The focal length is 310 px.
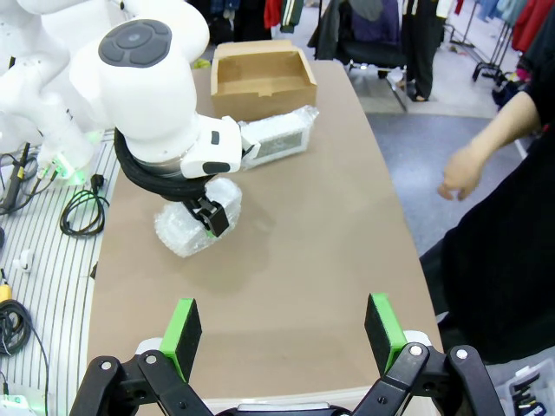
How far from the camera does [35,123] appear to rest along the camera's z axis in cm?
65.5

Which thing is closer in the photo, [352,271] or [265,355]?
[265,355]

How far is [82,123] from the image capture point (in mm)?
1833

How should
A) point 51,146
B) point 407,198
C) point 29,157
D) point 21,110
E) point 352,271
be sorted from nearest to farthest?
point 352,271
point 21,110
point 51,146
point 29,157
point 407,198

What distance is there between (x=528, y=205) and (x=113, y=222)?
0.767 m

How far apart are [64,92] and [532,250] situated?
231.2 centimetres

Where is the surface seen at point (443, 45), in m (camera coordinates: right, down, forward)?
(1.941, -1.973, 2.964)

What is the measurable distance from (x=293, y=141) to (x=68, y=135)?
2.126 feet

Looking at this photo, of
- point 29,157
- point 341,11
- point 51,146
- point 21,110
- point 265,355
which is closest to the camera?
point 265,355

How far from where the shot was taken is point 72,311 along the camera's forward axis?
0.608m

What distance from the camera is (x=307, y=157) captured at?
673 millimetres

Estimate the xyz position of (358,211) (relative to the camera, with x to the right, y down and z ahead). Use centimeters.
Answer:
(15.5, -0.5, 59.3)

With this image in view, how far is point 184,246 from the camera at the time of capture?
1.581 ft

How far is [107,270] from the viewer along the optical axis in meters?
0.525

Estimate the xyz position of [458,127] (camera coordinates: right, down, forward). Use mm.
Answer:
(1414, -676, 2132)

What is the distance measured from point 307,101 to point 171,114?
0.494m

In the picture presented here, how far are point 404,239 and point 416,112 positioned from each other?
6.637ft

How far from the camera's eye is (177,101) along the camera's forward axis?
276 mm

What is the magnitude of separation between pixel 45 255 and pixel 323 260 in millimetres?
724

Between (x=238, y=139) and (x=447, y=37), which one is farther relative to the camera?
(x=447, y=37)

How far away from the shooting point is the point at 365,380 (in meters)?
0.421

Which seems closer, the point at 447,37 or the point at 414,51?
the point at 414,51

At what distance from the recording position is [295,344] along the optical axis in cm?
45.8
